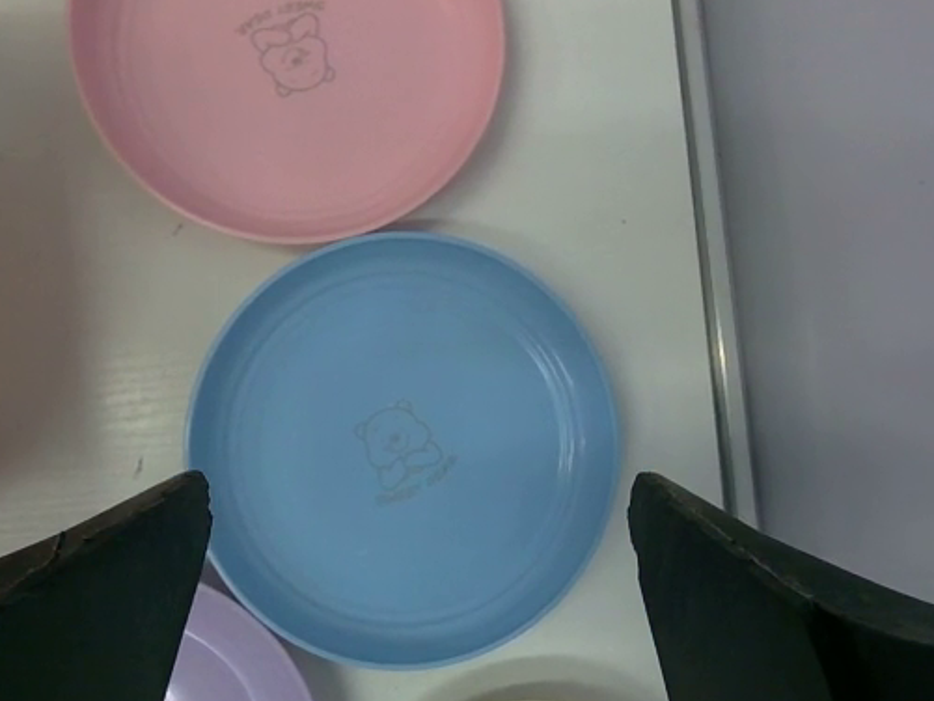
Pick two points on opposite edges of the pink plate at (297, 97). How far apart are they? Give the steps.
Physical size ≈ 18.8 cm
Edges: (84, 98), (494, 98)
Size in pixels = 494 − 84 = 410 px
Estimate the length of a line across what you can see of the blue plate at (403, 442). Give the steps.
Physical size ≈ 20.4 cm
Edges: (354, 239), (456, 661)
Size in pixels = √((456 − 354)² + (661 − 239)²) = 434 px
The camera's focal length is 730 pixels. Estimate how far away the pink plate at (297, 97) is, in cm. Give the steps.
Depth = focal length × physical size / size in pixels = 730 × 18.8 / 410 = 33.5 cm
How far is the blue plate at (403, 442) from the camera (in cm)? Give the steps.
Depth = focal length × physical size / size in pixels = 730 × 20.4 / 434 = 34.3 cm
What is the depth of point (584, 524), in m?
0.36
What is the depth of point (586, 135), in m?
0.37
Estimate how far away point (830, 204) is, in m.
0.35
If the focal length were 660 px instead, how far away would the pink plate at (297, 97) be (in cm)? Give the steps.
Depth = focal length × physical size / size in pixels = 660 × 18.8 / 410 = 30.3 cm
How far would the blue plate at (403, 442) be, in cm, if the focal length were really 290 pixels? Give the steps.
Depth = focal length × physical size / size in pixels = 290 × 20.4 / 434 = 13.6 cm
